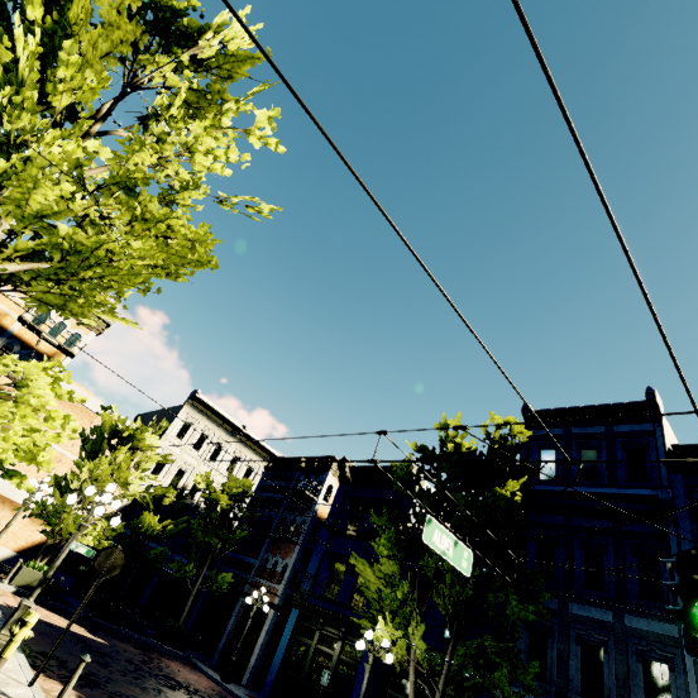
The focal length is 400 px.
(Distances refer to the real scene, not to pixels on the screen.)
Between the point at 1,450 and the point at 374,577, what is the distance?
487 inches

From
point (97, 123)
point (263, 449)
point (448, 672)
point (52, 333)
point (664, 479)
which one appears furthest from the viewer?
point (263, 449)

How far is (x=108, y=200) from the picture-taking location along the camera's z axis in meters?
5.47

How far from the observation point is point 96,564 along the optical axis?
885 centimetres

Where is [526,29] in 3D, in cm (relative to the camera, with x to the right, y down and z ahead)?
(88, -159, 194)

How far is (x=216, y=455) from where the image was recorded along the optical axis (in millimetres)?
32211

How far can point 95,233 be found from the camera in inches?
226

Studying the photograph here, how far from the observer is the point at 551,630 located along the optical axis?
14.1m

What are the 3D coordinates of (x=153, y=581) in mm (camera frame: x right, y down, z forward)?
(-12954, 15257, 27473)

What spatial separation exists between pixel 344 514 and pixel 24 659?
52.3 feet

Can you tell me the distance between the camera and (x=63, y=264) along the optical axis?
5224 mm

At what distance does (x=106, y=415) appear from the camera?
20.2m

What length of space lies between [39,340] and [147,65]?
20630 millimetres

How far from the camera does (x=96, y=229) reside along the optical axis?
5700 millimetres

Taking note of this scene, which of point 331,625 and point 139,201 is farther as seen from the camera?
point 331,625

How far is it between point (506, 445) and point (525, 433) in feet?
2.99

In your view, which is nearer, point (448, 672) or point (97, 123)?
point (97, 123)

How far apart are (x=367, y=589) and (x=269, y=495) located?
15.4 metres

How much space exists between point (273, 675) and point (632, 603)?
50.0 ft

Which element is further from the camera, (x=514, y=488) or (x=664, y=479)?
(x=664, y=479)

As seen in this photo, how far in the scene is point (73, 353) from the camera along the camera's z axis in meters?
22.2

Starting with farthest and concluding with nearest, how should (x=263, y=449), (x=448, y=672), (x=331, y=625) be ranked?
(x=263, y=449)
(x=331, y=625)
(x=448, y=672)

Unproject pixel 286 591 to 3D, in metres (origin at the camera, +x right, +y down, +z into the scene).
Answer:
(-3.42, 13.05, 22.67)
